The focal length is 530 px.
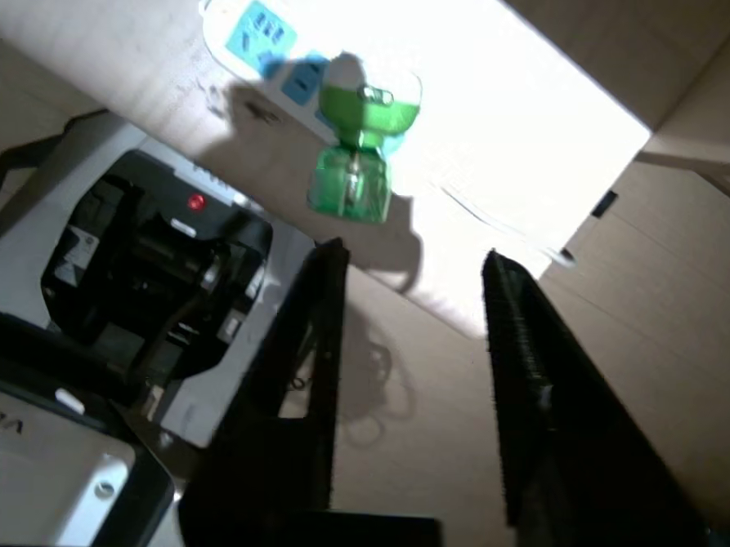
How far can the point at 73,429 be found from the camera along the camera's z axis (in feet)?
1.10

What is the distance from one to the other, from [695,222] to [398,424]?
85.9cm

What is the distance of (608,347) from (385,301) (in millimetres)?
574

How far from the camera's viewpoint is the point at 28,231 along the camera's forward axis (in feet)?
2.86

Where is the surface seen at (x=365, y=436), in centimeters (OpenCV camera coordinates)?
(0.1, 41.8, 134.6)

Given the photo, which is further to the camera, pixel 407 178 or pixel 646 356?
pixel 646 356

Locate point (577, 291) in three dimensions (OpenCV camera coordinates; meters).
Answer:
(0.507, 0.044, 1.246)

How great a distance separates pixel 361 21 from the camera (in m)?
0.34

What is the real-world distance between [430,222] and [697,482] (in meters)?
1.51

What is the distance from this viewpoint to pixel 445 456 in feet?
4.48

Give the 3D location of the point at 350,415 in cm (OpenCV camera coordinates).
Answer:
(-3.6, 35.8, 133.0)

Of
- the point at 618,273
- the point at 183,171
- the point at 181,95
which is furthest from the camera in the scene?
the point at 618,273

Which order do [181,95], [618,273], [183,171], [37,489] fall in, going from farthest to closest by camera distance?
[618,273] > [183,171] > [181,95] > [37,489]

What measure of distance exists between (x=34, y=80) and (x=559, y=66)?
106.1 centimetres

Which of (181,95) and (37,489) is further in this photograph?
(181,95)

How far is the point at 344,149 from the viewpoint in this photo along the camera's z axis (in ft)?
0.91

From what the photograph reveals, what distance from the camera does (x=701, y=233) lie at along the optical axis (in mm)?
1219

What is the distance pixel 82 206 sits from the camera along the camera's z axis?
36.00 inches

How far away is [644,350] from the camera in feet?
4.27

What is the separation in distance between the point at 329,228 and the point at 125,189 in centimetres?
69.0

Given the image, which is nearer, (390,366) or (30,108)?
(30,108)

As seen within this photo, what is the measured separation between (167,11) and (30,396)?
264 mm

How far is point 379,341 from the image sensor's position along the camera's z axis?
1269mm
